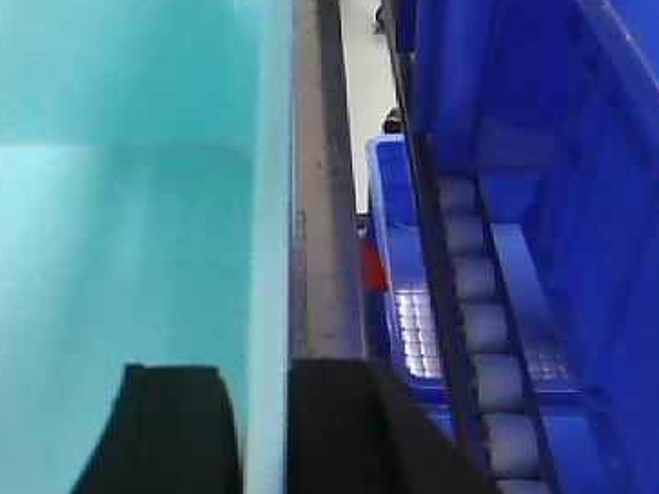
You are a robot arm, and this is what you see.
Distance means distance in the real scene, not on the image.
The Euclidean distance from pixel [144, 246] to pixel [249, 13] measures 0.08 m.
The Euclidean distance from pixel [155, 40] to pixel [422, 224] measures 0.34 m.
The Euclidean distance from pixel [80, 404] to pixel [351, 295] measures 0.26 m.
Pixel [80, 404] sits 0.21 m from the camera.
Of pixel [445, 95] and pixel [144, 246], the camera is closer to pixel [144, 246].
As for pixel [155, 40] and pixel [422, 224], the farther away is pixel [422, 224].
The camera is separated from pixel [351, 295] by 0.46 m.
